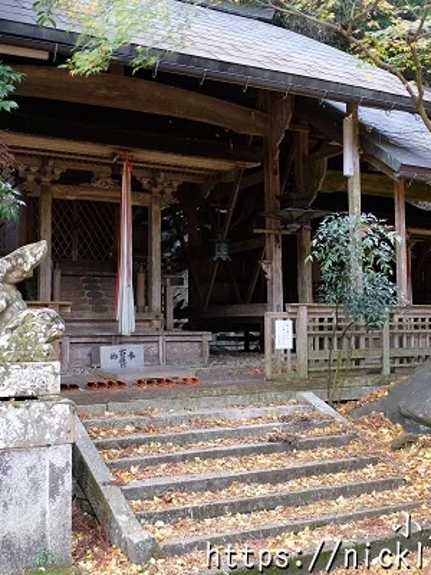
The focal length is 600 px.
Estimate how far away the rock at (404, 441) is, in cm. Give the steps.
Opposite edges: (391, 450), (415, 434)
Real size ≈ 33.5 cm
Apparent size = √((415 - 391)² + (450 - 434)²) = 29 px
Depth = focal length · real size / apparent size = 600 · 33.5 / 29 = 693.1 cm
